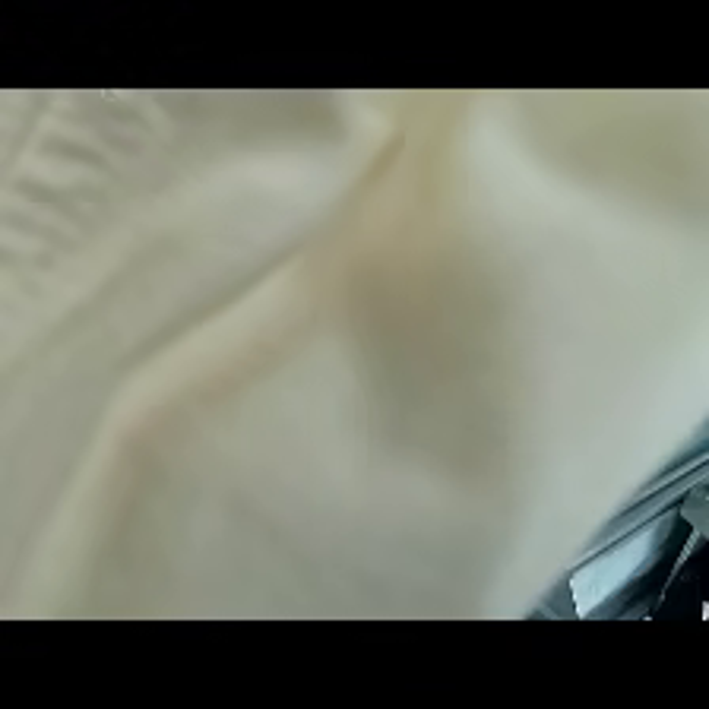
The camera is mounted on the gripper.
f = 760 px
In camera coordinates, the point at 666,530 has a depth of 49 centimeters.
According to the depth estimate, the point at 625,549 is 47 centimeters from the camera.
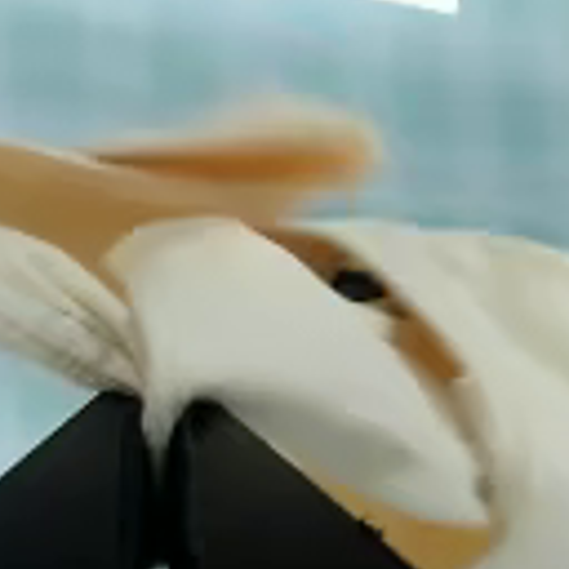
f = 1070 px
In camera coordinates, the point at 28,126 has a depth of 48 centimeters.
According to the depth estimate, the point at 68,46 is 50 centimeters from the camera.
